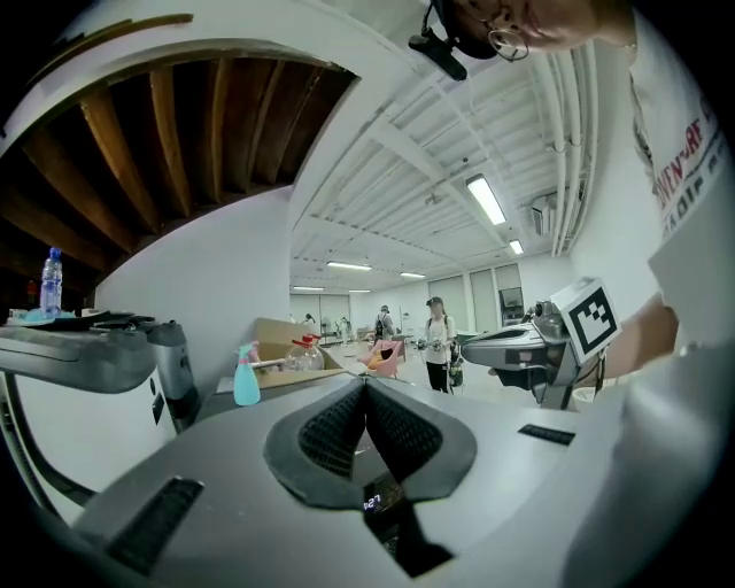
The camera sees the blue spray bottle at <245, 378> at a depth of 0.44 m.
The range from the camera to the point at <430, 239> is 3.49 m.
The range from the camera to the point at <420, 179> is 1.78 m.
